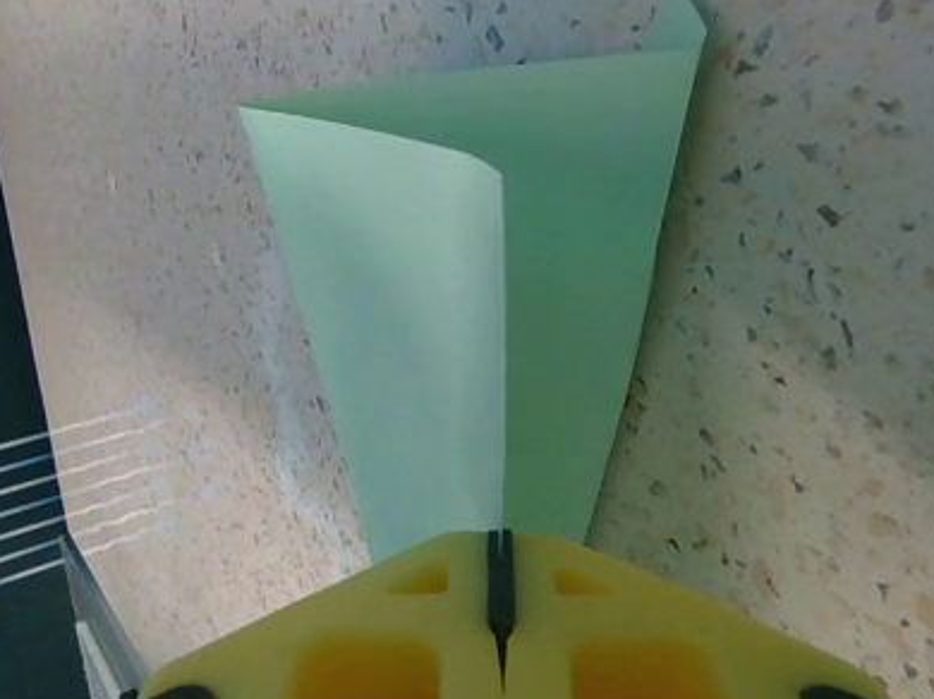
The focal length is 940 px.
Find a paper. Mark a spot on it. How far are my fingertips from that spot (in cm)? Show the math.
Where the fingertips would meet: pixel (506, 585), depth ~ 9.3 cm
Paper: pixel (470, 216), depth ~ 13.5 cm
Ahead = object depth - fingertip depth = 13.5 - 9.3 = 4.2 cm
Right of the fingertips ~ -0.4 cm
Down from the fingertips ~ -3.8 cm
Straight-line distance = sqrt(ahead**2 + right**2 + down**2) = sqrt(4.2**2 + (-0.4)**2 + (-3.8)**2) = 5.7 cm
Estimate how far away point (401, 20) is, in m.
0.171
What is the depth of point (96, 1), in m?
0.347
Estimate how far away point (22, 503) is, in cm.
75.0
